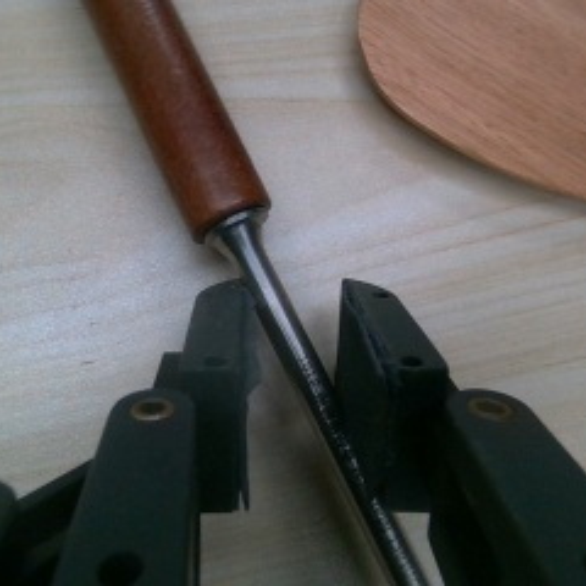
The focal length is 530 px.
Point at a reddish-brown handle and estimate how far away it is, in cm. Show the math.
Position in the image: (201, 152)
Endpoints: (139, 123), (213, 86)
Apparent size = √((213 − 139)² + (123 − 86)²) = 83 px
Real size ≈ 1.7 cm
Distance = focal length × real size / apparent size = 530 × 1.7 / 83 = 10.9 cm
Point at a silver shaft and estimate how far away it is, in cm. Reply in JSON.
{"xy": [235, 235], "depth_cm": 8.9}
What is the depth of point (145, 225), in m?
0.114
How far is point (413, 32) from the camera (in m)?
0.119
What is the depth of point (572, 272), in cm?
12.0
